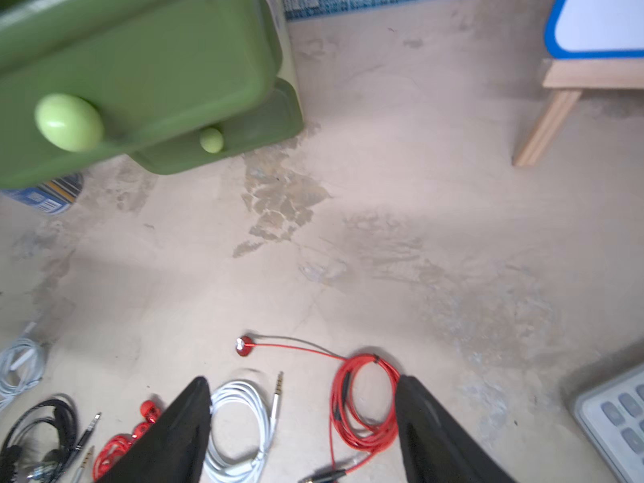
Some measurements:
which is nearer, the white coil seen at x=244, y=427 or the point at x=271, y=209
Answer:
the white coil seen at x=244, y=427
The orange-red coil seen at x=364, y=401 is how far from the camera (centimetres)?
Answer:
22.1cm
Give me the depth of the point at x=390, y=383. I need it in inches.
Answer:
8.7in
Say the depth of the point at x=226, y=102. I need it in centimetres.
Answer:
15.1cm
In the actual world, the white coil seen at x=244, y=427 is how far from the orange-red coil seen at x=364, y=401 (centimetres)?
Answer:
10.4cm
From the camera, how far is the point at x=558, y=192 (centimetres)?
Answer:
25.1cm
